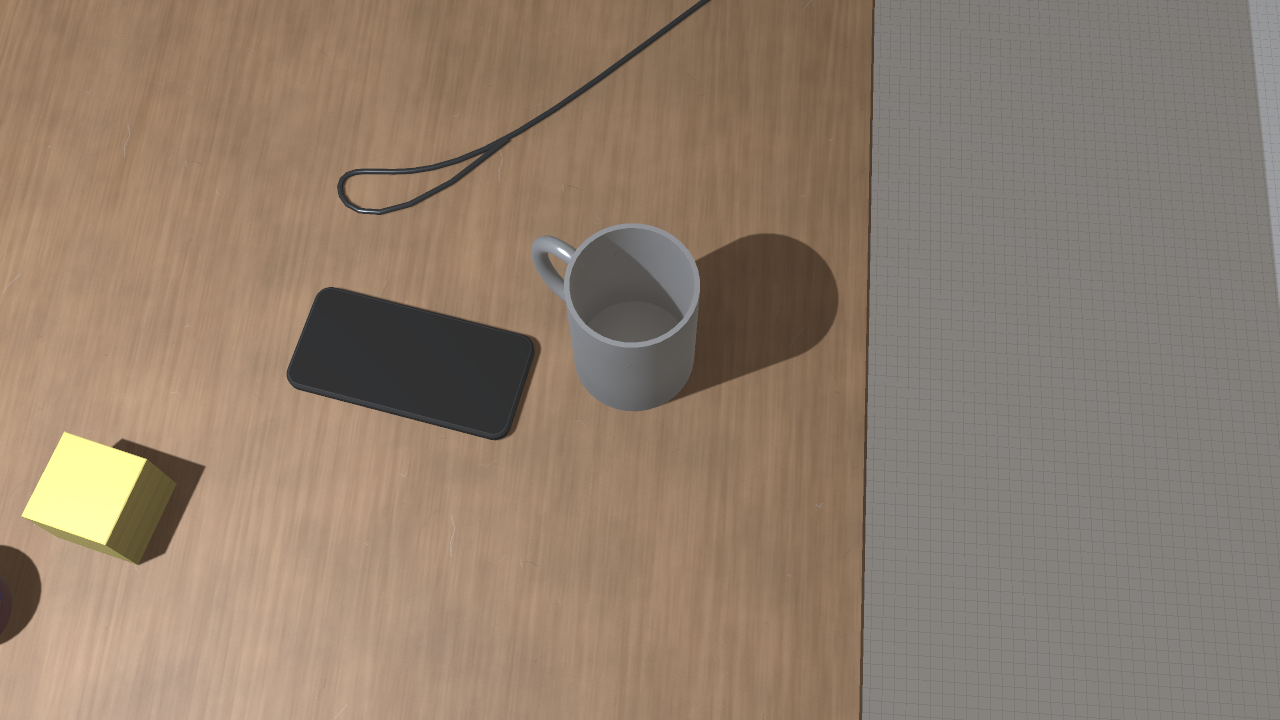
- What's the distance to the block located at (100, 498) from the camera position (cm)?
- 75 cm.
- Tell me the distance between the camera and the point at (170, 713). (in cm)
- 76 cm.
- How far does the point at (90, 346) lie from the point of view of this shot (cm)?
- 84 cm.
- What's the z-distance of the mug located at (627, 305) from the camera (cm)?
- 85 cm.
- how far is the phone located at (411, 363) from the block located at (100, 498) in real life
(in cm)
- 19 cm.
